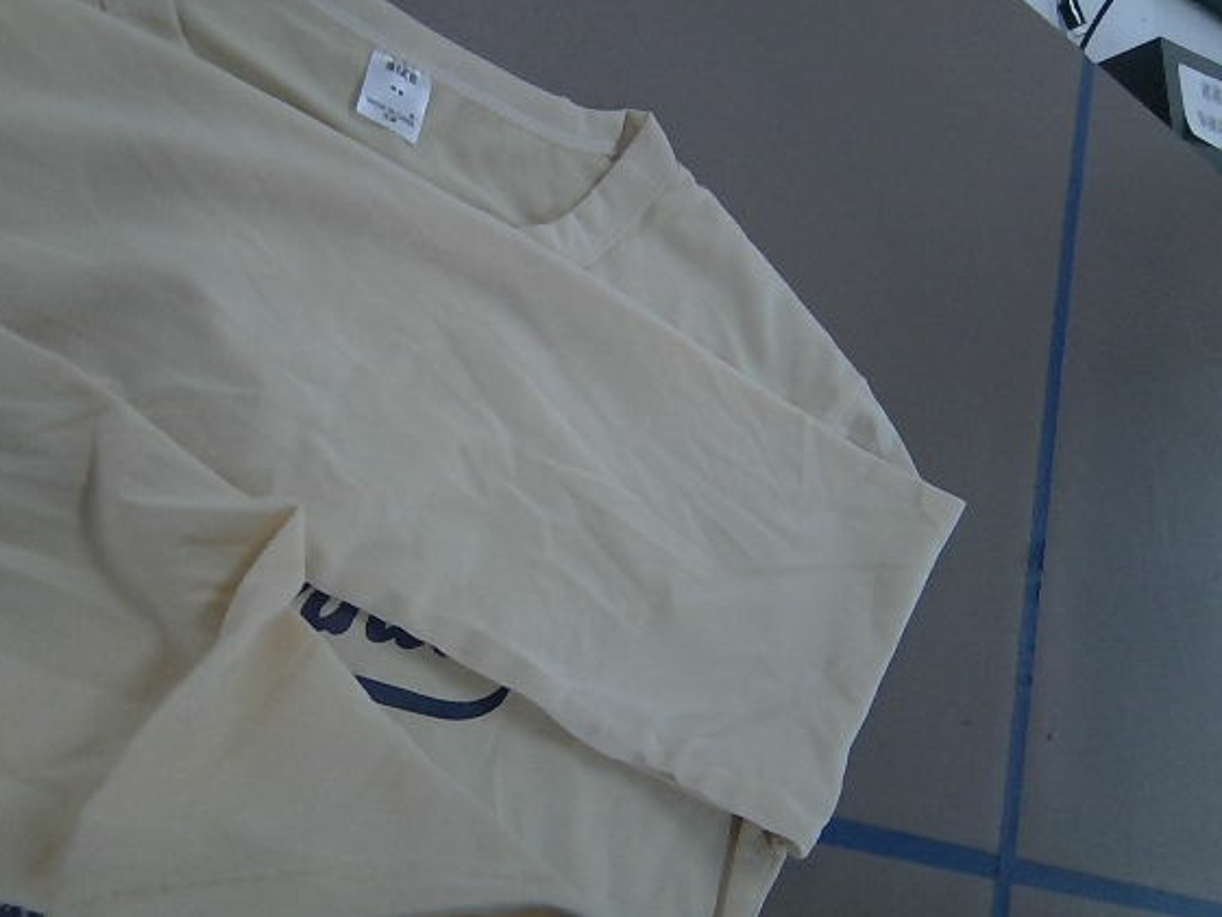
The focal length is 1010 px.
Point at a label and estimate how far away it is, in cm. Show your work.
Position in the image: (397, 90)
Opposite edges: (363, 85), (425, 106)
Size in the image = sqrt((425 - 363)^2 + (106 - 85)^2) = 65 px
Physical size ≈ 1.9 cm
Depth = focal length * physical size / size in the image = 1010 * 1.9 / 65 = 29.5 cm
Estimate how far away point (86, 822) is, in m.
0.226
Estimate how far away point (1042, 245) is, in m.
0.476
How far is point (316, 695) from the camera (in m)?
0.243
